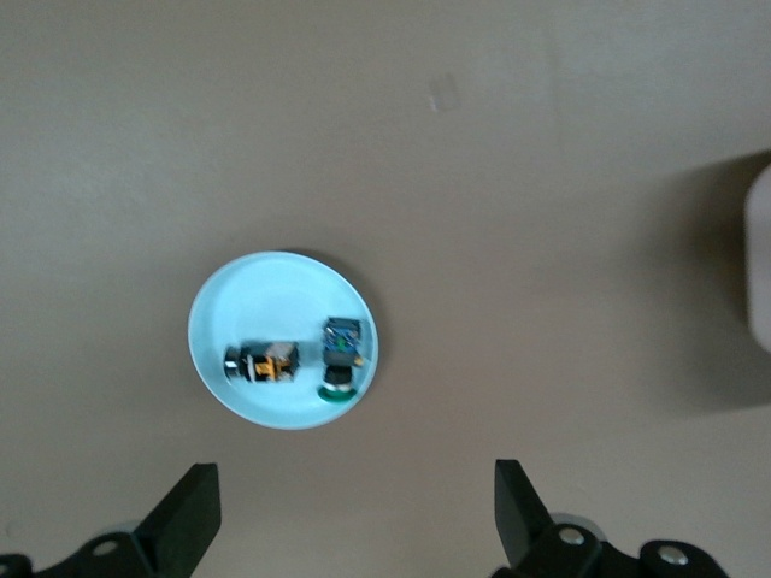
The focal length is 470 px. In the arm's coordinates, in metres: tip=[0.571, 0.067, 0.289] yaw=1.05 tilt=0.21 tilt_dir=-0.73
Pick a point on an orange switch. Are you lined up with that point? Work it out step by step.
Orange switch: at (266, 363)
Spot straight below the gripper: (391, 269)
Gap right in the picture ≈ -0.118 m
Gap up in the picture ≈ -0.080 m
Picture right, in the arm's axes = (cos(yaw), sin(yaw)) = (cos(1.05), sin(1.05)) = (0.498, 0.867)
Picture up, in the arm's axes = (-sin(yaw), cos(yaw)) = (-0.867, 0.498)
Move = gap right × picture right + gap up × picture up = -0.118 × (0.498, 0.867) + (-0.080) × (-0.867, 0.498) = (0.011, -0.142) m
New position = tip + move = (0.571, 0.067) + (0.011, -0.142) = (0.582, -0.075) m
Length of the move = √(0.011² + (-0.142)²) = 0.142 m
Lined up (within 0.02 m)? 0.142 ≥ 0.02, so no
